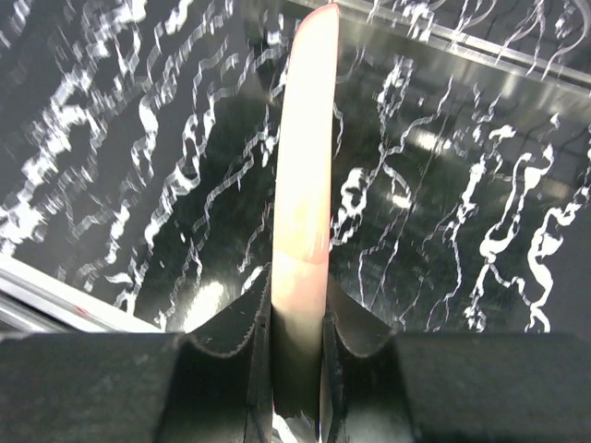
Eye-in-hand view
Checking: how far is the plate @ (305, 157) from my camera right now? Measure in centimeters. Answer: 8.9 cm
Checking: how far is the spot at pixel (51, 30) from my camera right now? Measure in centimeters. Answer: 39.4 cm
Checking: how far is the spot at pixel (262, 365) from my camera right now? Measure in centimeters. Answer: 7.5 cm
